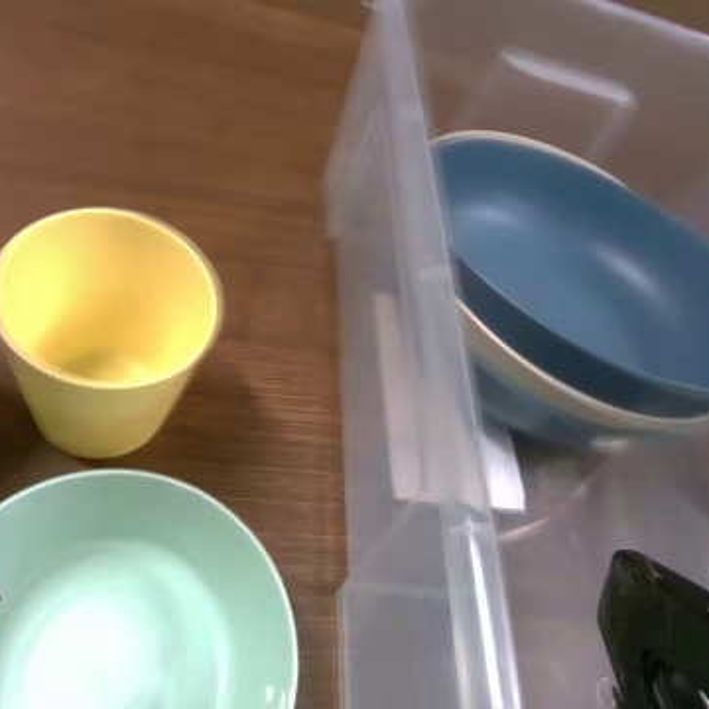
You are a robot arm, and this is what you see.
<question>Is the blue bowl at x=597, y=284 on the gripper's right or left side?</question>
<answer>right</answer>
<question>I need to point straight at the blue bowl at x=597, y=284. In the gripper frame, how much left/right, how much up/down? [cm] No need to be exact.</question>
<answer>18cm to the right and 6cm down</answer>
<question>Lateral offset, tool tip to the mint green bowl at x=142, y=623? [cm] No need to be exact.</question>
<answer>6cm to the left</answer>
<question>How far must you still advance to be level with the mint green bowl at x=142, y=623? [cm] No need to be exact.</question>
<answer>approximately 10cm</answer>
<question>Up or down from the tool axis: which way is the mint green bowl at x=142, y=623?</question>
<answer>down</answer>
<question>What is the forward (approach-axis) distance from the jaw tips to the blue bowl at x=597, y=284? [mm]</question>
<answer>approximately 301mm</answer>
